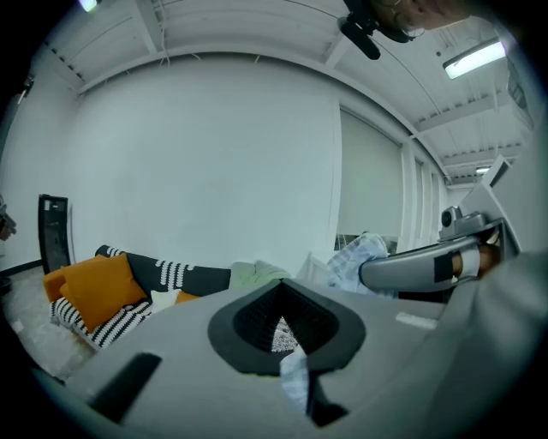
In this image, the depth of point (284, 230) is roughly 100.1 cm.
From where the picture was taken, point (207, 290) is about 77.0 cm away.
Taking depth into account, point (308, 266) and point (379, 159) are 180.6 cm apart.
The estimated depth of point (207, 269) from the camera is 84.0 cm.
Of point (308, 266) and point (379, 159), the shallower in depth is point (308, 266).
